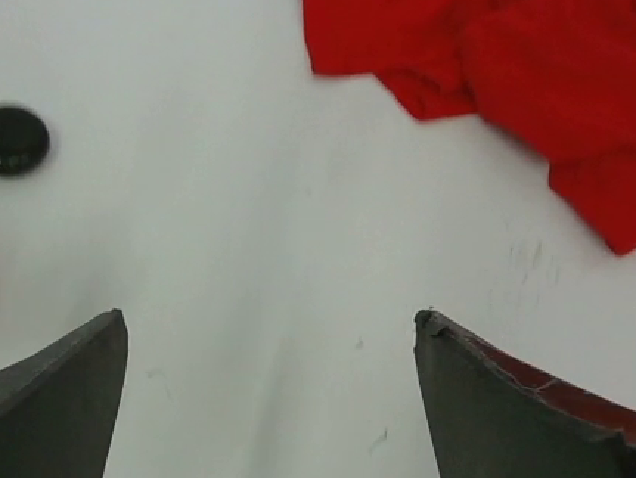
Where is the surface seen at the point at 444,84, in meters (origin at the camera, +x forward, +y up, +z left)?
(0.444, 0.116, -0.095)

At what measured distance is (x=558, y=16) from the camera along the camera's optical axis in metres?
0.430

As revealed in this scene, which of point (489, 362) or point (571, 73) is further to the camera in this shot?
point (571, 73)

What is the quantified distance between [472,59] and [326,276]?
0.670 ft

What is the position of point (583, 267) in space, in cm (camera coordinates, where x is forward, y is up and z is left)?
(42.4, -2.1, -18.9)

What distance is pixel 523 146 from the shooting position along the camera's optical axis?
0.459 meters

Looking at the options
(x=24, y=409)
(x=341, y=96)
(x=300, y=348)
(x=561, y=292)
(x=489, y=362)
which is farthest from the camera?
(x=341, y=96)

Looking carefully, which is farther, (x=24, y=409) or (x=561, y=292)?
(x=561, y=292)

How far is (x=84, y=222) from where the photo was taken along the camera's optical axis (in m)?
0.348

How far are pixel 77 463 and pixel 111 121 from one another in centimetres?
31.6

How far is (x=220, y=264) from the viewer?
358mm

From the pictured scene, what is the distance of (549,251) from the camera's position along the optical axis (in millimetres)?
423

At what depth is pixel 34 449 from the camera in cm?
8.6

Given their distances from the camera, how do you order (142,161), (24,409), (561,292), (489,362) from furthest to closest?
1. (561,292)
2. (142,161)
3. (489,362)
4. (24,409)

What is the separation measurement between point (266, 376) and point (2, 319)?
154 millimetres

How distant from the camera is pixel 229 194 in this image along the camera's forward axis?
38.0 centimetres

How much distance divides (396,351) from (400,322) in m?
0.020

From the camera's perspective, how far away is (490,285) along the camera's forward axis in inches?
15.71

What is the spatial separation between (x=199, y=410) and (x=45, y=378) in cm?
23.8

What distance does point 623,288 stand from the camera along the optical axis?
42.5 centimetres

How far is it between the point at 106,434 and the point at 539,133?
382 mm

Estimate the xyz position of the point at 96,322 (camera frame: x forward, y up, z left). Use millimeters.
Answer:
(129, -19, 51)

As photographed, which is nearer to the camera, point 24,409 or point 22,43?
point 24,409
